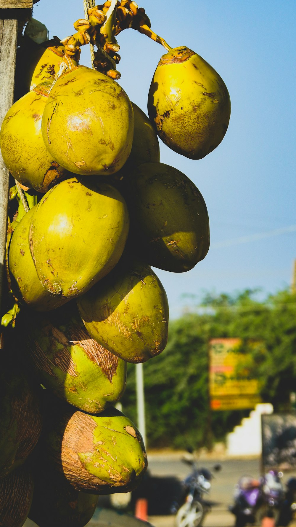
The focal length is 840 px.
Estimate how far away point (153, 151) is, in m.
1.745
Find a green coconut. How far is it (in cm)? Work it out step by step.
Pixel: (77, 235)
Opposite edges: (54, 292), (99, 183)
Size in pixels = √((99 − 54)² + (292 − 183)²) = 118 px
Physical size ≈ 21.4 cm
Distance from the camera = focal length × physical size ÷ size in pixels = 840 × 21.4 ÷ 118 = 152.3 cm
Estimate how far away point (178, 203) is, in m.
1.632
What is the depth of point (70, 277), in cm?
151.4
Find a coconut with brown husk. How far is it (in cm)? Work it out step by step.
Pixel: (72, 360)
Opposite edges: (28, 312), (112, 402)
Size in pixels = √((112 − 28)² + (402 − 312)²) = 123 px
Physical size ≈ 24.3 cm
Distance from the camera = focal length × physical size ÷ size in pixels = 840 × 24.3 ÷ 123 = 166.0 cm
